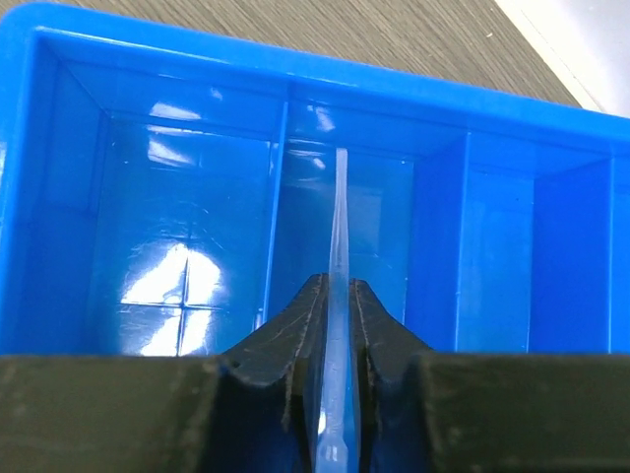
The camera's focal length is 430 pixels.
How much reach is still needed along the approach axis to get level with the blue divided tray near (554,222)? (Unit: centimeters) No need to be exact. The blue divided tray near (554,222): 8 centimeters.
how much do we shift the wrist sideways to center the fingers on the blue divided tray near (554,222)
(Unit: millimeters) Just about 126 millimeters to the right.
